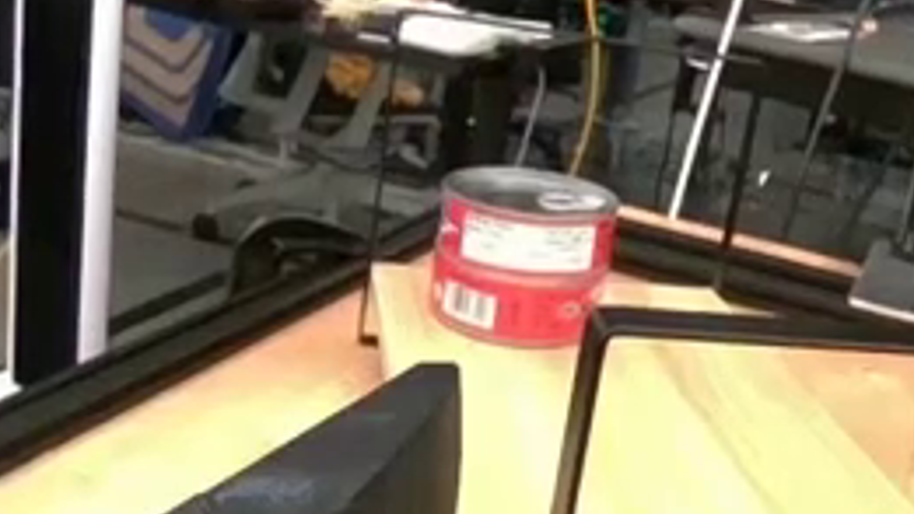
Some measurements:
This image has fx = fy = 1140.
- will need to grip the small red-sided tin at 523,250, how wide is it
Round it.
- Around 8 cm
